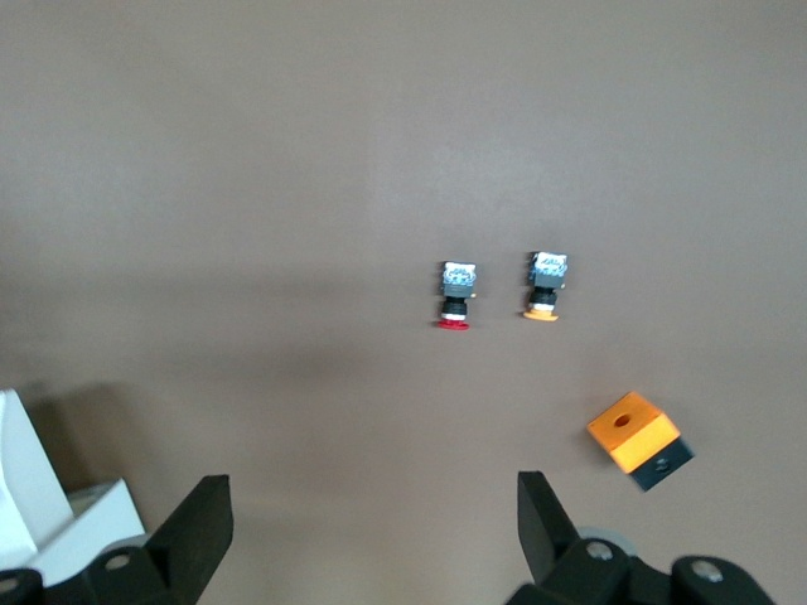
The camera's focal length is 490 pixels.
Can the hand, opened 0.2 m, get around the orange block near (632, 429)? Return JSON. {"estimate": true}
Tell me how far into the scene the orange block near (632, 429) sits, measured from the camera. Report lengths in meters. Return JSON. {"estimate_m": 0.542}
